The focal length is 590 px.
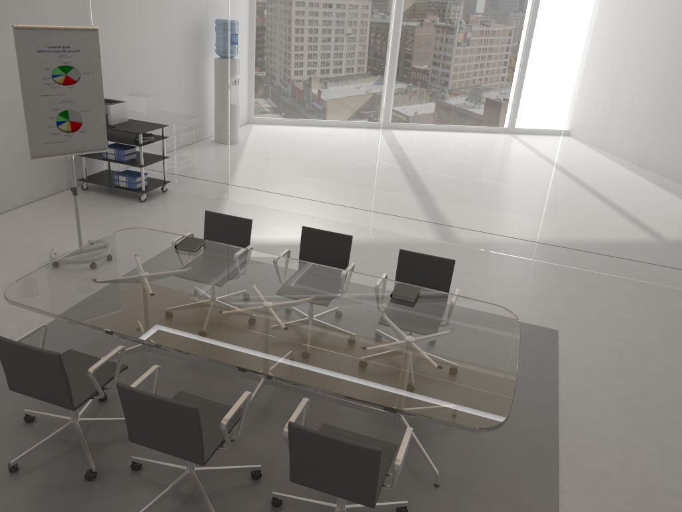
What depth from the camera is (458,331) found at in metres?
3.55

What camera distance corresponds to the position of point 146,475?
10.7 feet

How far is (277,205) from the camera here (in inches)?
287

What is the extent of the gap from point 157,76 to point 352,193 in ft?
9.14

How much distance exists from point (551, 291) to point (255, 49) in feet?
13.6

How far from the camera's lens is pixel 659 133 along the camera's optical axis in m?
5.67

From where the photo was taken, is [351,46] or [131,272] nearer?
[131,272]

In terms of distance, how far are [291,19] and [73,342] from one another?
4055 millimetres

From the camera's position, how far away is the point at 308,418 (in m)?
3.81

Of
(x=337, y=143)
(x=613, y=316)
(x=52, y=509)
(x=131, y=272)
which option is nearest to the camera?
(x=52, y=509)

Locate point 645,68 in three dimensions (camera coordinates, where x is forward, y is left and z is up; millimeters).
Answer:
(5507, -2841, 1748)

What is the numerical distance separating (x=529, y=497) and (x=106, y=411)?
8.53 ft

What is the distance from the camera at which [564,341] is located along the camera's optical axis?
4968 millimetres

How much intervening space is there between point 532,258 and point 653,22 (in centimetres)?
254

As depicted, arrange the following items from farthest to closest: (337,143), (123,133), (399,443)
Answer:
(123,133)
(337,143)
(399,443)

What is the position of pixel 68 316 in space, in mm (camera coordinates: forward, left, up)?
(3349, 1543, -342)

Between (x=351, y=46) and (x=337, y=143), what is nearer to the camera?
(x=351, y=46)

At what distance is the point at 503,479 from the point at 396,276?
5.33ft

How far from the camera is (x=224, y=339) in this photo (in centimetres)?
326

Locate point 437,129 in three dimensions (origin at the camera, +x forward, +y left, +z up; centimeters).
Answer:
(632, -104, 136)

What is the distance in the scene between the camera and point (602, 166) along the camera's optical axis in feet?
19.5

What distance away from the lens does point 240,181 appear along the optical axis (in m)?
7.34

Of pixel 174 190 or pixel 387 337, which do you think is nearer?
pixel 387 337
